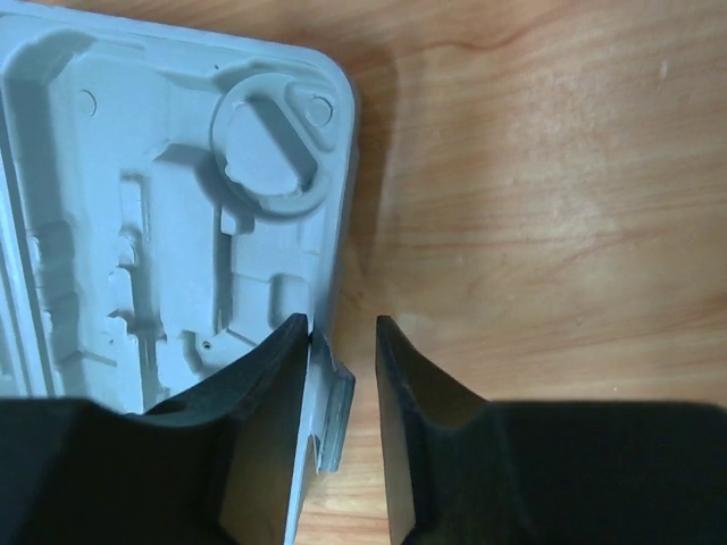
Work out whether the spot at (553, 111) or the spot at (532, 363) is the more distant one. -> The spot at (532, 363)
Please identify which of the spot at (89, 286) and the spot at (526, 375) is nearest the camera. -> The spot at (526, 375)
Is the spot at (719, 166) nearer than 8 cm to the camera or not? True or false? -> False
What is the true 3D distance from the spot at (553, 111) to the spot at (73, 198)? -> ~16.9 cm
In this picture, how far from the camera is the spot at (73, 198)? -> ~16.6 cm
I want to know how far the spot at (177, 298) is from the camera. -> ~15.6 cm
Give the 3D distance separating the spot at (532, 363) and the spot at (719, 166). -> ~7.9 cm
